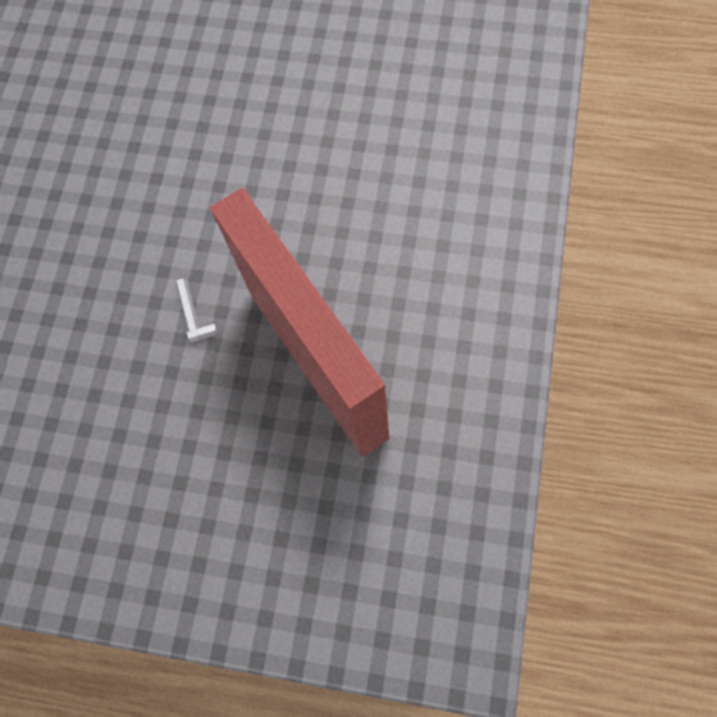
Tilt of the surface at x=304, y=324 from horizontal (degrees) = 0
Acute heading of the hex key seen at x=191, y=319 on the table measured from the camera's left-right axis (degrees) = 73
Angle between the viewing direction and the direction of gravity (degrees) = 19
